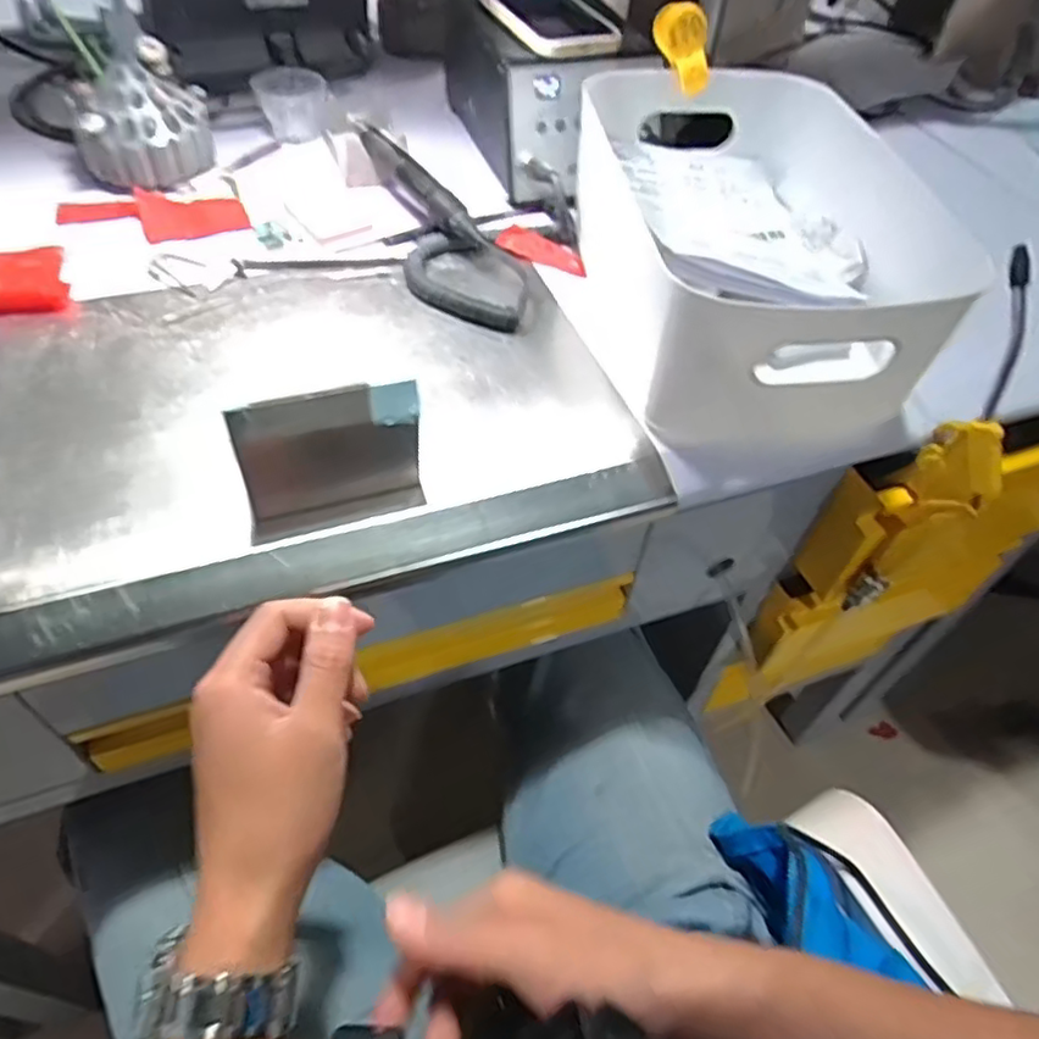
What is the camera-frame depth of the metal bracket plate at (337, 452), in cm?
40.7
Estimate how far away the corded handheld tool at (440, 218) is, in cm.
60.6
